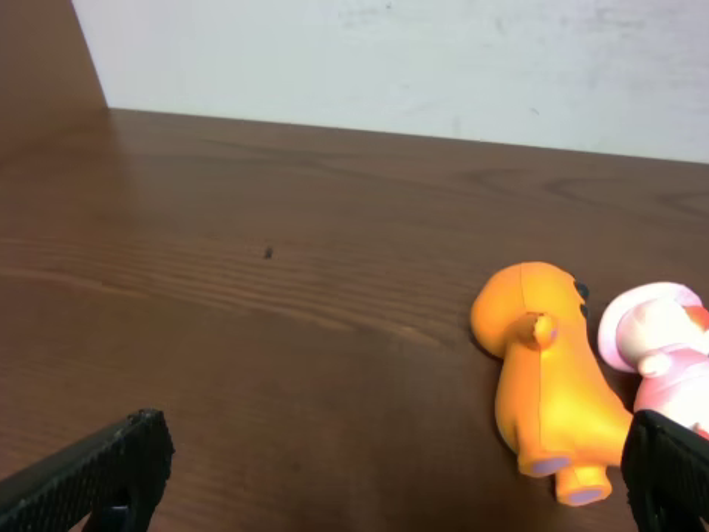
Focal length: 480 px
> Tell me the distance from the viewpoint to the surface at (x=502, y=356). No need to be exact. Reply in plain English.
The camera is 292 millimeters from the surface at (x=502, y=356).
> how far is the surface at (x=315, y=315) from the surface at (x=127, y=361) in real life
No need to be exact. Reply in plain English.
Straight line: 125 millimeters.
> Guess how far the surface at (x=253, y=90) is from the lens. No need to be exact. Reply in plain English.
It's 634 millimeters away.
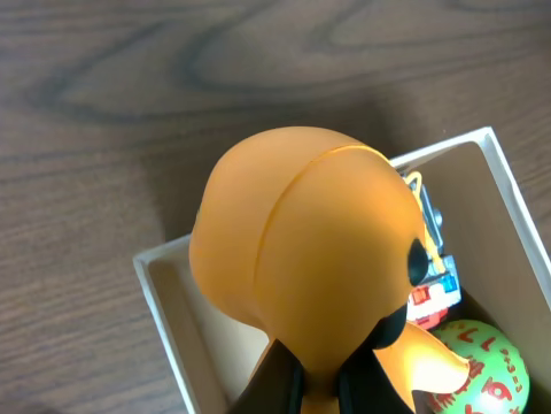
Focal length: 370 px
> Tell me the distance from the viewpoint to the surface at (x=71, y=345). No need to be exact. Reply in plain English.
The camera is 242 millimeters from the surface at (x=71, y=345).
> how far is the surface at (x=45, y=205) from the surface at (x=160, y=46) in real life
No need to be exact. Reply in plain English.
Straight line: 133 millimeters.
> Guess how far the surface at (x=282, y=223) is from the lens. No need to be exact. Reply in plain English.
It's 76 millimeters away.
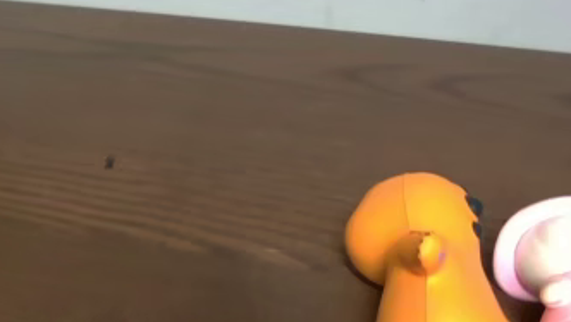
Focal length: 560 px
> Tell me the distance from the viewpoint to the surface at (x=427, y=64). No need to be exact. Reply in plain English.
The camera is 553 millimeters from the surface at (x=427, y=64).
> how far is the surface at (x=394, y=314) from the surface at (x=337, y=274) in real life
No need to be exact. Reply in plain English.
Straight line: 77 millimeters.
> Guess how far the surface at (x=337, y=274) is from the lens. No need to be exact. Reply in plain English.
It's 322 millimeters away.
